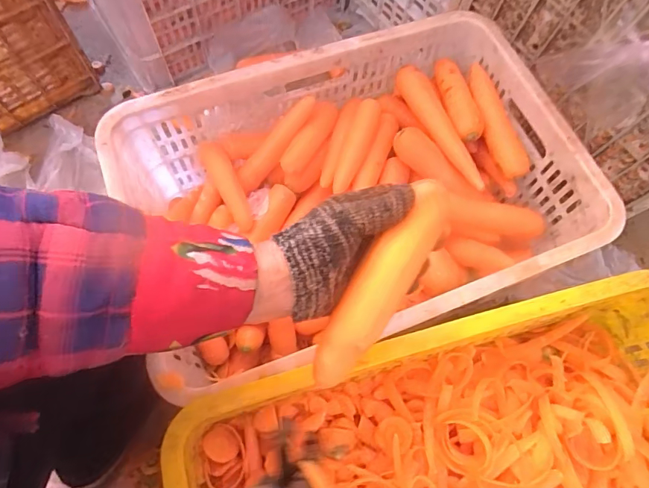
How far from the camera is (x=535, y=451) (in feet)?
1.471

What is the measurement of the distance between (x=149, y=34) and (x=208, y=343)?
21.74 inches

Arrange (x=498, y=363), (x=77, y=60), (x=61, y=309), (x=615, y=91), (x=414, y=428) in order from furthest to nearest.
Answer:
(x=77, y=60), (x=615, y=91), (x=498, y=363), (x=414, y=428), (x=61, y=309)

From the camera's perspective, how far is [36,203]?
242 mm

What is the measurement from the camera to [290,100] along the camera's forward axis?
61.0 centimetres

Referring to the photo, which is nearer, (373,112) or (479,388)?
(479,388)

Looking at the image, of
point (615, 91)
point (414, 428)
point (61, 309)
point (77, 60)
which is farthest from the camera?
point (77, 60)

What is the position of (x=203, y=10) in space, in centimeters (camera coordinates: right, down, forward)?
(-21.7, -41.6, 77.4)

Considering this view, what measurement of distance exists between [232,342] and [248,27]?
2.049 feet

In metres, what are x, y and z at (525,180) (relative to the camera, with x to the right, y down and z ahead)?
(0.279, -0.087, 0.603)

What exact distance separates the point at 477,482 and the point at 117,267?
38.7 cm

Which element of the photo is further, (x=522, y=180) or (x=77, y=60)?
(x=77, y=60)

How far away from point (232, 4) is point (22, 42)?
13.90 inches

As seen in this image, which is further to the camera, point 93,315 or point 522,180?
point 522,180

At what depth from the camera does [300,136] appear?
0.575 m

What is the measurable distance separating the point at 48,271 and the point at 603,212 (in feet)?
1.742

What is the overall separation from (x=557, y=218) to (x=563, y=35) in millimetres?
243

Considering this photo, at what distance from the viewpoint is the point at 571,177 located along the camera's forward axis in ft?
1.730

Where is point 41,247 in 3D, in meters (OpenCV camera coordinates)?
(-0.152, 0.002, 0.232)

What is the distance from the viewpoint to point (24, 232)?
0.762ft

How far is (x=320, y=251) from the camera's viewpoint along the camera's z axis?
0.940ft

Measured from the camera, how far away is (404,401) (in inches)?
18.89

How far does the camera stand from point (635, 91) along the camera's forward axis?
0.544 m
